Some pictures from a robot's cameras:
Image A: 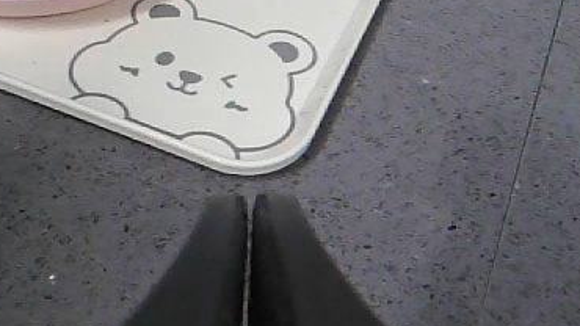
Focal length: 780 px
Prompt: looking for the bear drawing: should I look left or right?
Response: left

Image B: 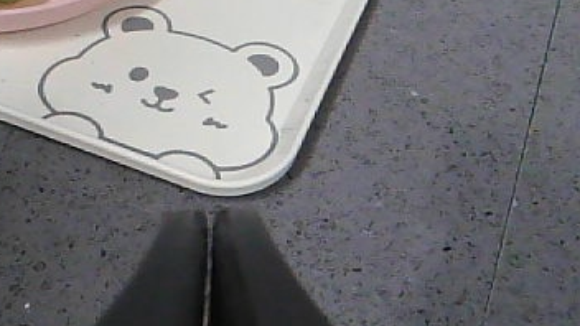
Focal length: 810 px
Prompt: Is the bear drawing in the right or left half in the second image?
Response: left

